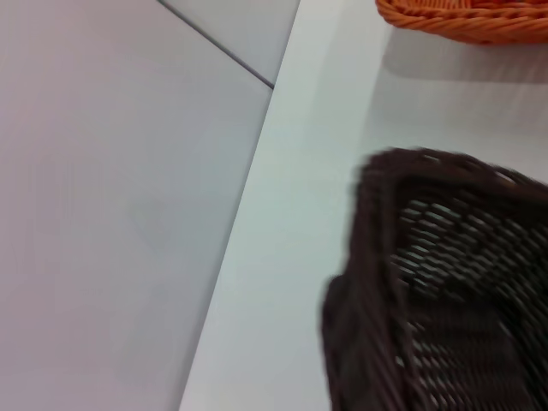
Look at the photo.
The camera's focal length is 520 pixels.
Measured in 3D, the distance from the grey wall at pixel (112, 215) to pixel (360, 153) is 237 mm.
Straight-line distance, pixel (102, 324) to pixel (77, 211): 114 mm.
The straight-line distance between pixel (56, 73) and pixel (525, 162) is 370 mm.
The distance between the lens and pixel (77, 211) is 466 mm.
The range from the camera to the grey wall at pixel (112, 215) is 490 mm.
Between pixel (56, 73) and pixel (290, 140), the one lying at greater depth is pixel (290, 140).
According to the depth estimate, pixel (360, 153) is 476 mm from the camera.
